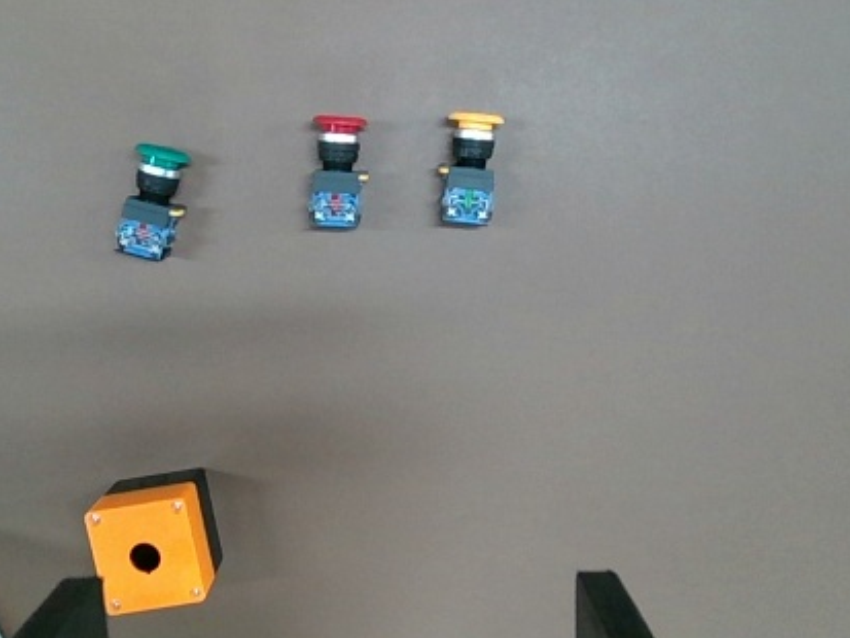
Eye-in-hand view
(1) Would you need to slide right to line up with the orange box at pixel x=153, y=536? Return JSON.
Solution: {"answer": false}
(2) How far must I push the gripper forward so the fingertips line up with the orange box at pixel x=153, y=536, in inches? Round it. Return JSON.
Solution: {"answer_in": 15}
